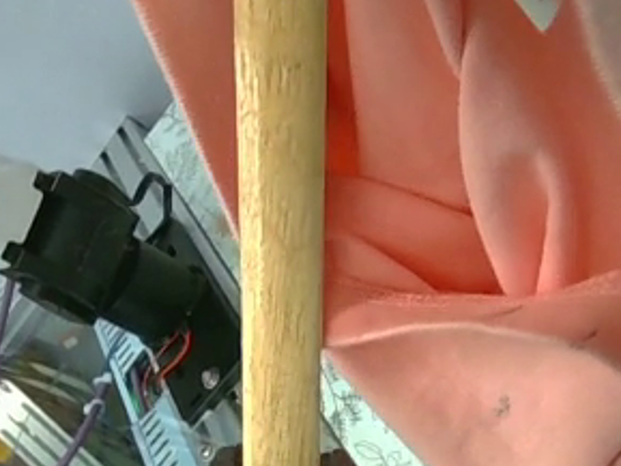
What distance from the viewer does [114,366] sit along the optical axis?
2.166 ft

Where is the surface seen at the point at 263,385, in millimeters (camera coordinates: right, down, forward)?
(-6, 20, 112)

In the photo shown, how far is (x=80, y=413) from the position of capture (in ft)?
2.204

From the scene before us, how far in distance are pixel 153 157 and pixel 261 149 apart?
2.299 ft

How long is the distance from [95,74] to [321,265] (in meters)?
0.767

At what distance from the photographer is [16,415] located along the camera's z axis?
0.747m

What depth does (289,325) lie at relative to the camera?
11.0cm

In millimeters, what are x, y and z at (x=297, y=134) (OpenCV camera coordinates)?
(-2, -12, 105)

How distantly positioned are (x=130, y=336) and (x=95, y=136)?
276mm

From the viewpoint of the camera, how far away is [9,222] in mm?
499

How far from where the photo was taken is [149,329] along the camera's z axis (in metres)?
0.588

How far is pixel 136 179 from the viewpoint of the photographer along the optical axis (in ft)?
2.590

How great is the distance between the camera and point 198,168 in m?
0.715

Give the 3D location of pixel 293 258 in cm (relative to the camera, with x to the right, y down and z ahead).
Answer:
(-0.2, 0.3, 10.9)

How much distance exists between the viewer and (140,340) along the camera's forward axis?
0.607 meters

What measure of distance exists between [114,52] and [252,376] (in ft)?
2.511

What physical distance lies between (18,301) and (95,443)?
272 millimetres

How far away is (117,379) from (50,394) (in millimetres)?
108
